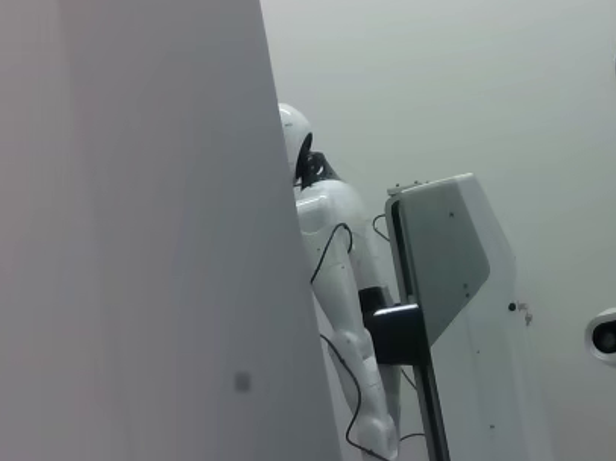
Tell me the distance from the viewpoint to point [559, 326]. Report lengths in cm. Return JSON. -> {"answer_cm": 292.6}
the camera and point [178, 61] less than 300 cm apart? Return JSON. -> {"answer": true}
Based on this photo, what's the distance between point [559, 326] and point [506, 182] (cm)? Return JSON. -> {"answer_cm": 49.3}
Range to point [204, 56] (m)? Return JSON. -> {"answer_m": 1.126}
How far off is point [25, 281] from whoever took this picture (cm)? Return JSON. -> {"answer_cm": 76.3}
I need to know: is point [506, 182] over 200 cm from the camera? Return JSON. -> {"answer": true}
